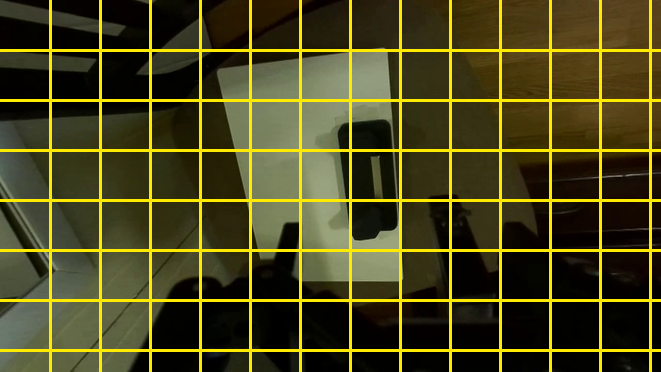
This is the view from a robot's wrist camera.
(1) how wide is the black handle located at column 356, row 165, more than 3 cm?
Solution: Yep.
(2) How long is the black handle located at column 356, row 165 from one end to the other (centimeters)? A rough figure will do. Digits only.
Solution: 13
